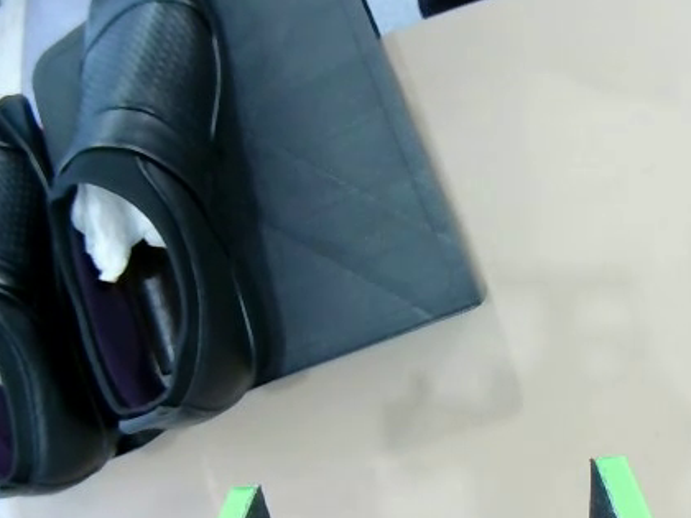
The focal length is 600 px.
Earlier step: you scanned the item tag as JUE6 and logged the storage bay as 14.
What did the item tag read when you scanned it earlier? The item tag read JUE6.
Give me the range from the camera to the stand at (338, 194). From the viewpoint of this photo, the stand at (338, 194) is 31.0 centimeters away.
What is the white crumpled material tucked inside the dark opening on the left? It looks like crumpled paper or tissue stuffing.
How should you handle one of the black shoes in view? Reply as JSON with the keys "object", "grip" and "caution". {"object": "black shoe", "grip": "gentle but firm, on the sides or the heel rim", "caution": "avoid scratching or creasing the smooth upper"}
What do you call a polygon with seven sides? A heptagon
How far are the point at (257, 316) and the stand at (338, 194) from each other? distance from the point at (257, 316) to the stand at (338, 194) is roughly 8.0 centimeters
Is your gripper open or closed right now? It is open.
